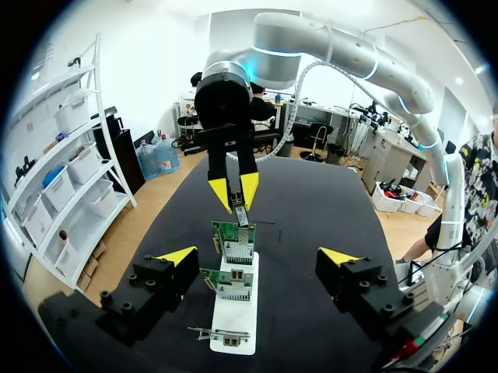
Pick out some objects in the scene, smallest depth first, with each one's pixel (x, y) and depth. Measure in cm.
green circuit board: [236, 284]; 19.1 cm
green circuit board: [236, 243]; 25.6 cm
white storage bin: [381, 203]; 143.4 cm
plastic water bottle: [145, 153]; 156.2 cm
plastic water bottle: [166, 155]; 172.8 cm
black stool: [319, 132]; 196.4 cm

